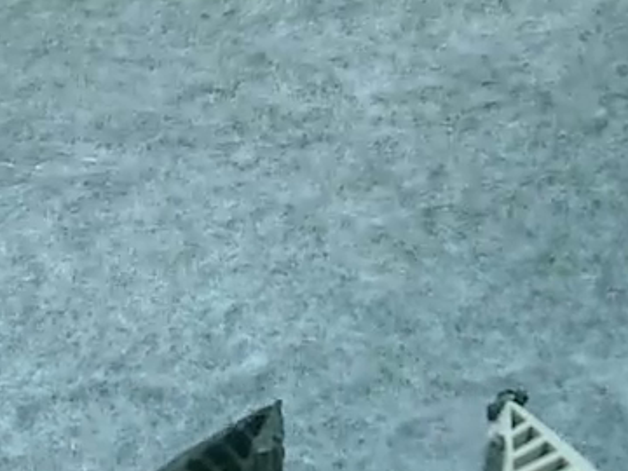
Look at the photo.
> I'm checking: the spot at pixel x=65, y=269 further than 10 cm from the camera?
yes
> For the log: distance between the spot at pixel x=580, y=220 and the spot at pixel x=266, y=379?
approx. 7.5 cm
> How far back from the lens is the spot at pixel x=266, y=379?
approx. 16.7 cm
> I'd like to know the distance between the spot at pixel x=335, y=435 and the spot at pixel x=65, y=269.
approx. 7.9 cm
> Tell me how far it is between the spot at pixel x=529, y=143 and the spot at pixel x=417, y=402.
approx. 6.4 cm
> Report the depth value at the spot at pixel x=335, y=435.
approx. 15.9 cm
